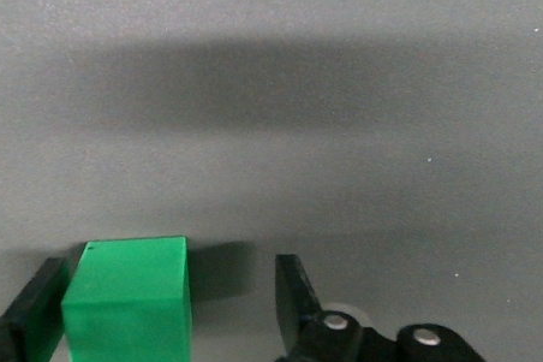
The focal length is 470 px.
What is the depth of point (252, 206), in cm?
15.5
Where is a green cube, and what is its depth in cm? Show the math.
Location: (125, 306)
Endpoints: (63, 322), (189, 315)
Size in the image = √((189 − 63)² + (322 − 315)²) = 126 px
Real size ≈ 3.6 cm
Distance = focal length × real size / size in the image = 470 × 3.6 / 126 = 13.4 cm
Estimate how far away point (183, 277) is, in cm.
13.8
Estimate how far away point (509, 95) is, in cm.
14.7
